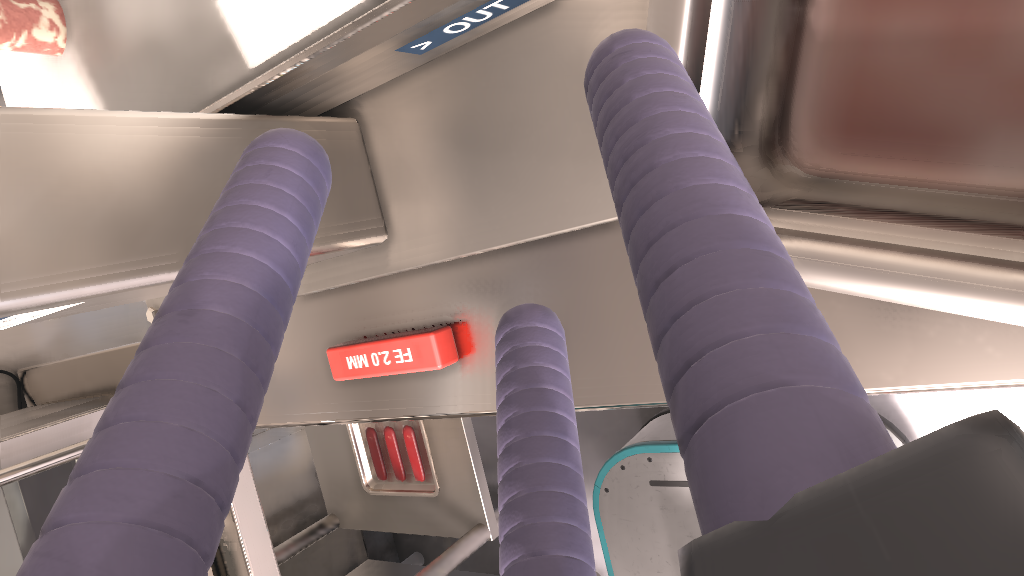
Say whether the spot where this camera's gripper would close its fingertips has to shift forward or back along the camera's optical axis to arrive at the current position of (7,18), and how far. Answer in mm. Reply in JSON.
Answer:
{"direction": "forward", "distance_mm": 286}

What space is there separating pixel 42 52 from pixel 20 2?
0.033m

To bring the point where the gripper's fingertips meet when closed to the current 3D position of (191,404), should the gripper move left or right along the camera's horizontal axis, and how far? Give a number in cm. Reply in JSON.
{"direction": "left", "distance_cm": 3.1}

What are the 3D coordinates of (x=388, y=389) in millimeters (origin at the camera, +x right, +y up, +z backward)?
(-84, -69, -446)

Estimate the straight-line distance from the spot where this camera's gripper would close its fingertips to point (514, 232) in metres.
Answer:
0.219

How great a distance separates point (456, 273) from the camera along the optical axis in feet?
1.292

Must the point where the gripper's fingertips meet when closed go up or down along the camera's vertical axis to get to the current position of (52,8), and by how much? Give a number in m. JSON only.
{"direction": "up", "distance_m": 0.170}

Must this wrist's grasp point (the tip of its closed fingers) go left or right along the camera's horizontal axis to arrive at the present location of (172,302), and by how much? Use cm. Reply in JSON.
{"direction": "left", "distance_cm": 3.9}

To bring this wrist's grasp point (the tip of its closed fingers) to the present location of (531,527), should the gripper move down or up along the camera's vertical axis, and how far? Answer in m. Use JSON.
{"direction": "down", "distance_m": 0.063}

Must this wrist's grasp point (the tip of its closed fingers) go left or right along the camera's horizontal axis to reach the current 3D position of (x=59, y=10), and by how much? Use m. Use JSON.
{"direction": "left", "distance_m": 0.305}

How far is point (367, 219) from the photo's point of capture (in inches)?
15.50

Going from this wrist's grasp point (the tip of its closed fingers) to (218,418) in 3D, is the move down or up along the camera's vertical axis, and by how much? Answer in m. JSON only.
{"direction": "down", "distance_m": 0.036}

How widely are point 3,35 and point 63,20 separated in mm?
38

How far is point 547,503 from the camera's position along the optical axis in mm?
116

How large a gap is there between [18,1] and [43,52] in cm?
3.4

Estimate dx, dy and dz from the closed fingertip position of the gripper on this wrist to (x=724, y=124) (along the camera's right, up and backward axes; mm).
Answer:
(81, 36, -91)

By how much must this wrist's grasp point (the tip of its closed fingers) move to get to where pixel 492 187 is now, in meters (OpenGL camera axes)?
(-0.005, 0.034, -0.221)

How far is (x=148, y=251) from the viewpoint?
0.286m

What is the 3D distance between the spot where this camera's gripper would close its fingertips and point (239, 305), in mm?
64

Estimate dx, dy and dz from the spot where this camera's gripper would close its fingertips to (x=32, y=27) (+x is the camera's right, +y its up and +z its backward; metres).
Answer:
(-0.315, 0.153, -0.298)
